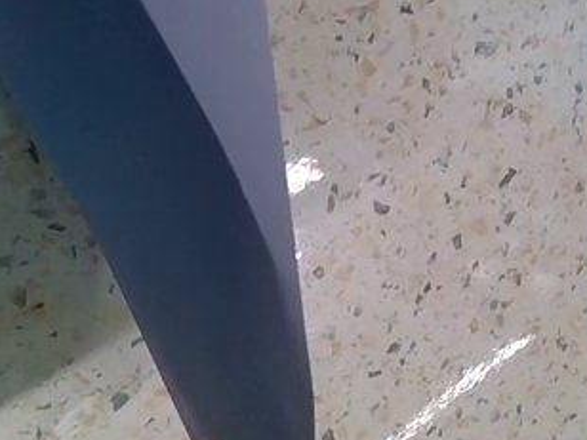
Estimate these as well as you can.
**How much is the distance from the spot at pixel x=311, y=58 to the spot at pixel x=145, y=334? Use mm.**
52 mm

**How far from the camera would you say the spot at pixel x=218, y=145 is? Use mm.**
80 mm

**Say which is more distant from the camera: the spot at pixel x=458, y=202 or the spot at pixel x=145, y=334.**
the spot at pixel x=458, y=202

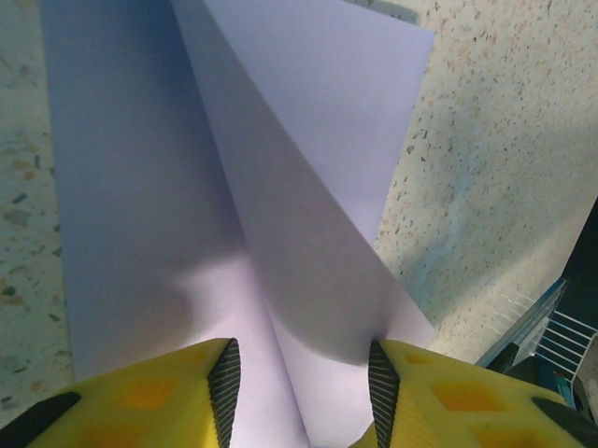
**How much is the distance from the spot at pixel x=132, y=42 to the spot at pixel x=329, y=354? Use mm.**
93 mm

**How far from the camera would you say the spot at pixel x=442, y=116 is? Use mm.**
142 mm

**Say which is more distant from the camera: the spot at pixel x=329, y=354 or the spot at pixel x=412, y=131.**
the spot at pixel x=412, y=131

